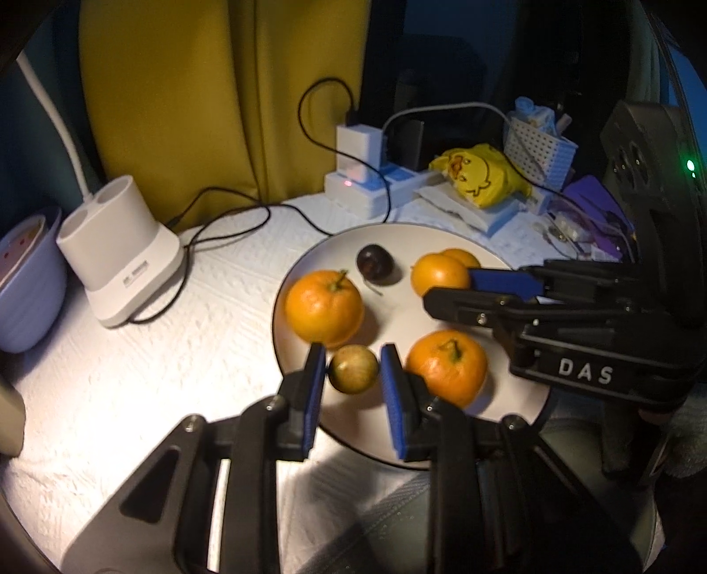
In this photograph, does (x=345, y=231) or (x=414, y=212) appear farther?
(x=414, y=212)

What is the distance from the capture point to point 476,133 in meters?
0.311

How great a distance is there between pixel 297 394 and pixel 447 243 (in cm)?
17.1

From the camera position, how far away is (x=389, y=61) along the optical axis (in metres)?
0.261

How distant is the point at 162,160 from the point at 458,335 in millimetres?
269

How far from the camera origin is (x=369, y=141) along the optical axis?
237 millimetres

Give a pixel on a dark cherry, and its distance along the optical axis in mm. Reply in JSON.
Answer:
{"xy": [374, 262], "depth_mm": 184}

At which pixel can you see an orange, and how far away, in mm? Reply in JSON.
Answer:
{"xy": [438, 274], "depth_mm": 157}

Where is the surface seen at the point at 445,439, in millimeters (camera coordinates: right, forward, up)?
(26, 62, -42)

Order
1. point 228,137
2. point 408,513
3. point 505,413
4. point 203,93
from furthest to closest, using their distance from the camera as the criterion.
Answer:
point 228,137 → point 203,93 → point 505,413 → point 408,513

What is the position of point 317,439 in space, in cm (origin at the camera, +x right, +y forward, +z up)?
(-1.7, 12.4, -8.0)

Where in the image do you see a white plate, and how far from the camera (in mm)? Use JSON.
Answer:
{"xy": [398, 239], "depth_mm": 210}

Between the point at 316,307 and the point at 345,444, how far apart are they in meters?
0.068

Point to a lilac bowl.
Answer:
(27, 283)

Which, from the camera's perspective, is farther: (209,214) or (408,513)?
(209,214)

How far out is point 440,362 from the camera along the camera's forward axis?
11.6 centimetres

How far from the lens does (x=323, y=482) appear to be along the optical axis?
10.7 centimetres

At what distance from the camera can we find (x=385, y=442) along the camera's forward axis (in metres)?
0.114

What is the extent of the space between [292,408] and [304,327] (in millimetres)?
62

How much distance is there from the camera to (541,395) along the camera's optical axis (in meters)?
0.115

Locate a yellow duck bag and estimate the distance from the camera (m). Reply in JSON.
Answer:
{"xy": [477, 177], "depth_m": 0.253}

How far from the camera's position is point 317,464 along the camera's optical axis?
114 millimetres

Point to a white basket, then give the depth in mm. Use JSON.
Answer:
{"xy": [539, 150], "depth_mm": 291}
